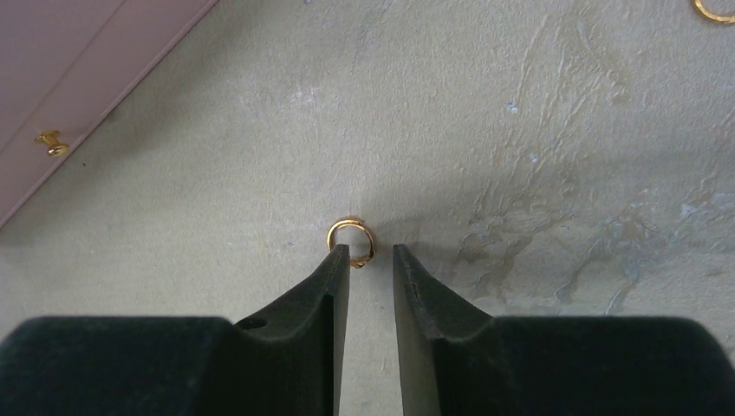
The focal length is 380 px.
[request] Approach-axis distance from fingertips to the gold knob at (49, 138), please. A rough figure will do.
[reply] around 3 centimeters
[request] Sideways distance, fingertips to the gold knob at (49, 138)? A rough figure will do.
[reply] left by 12 centimeters
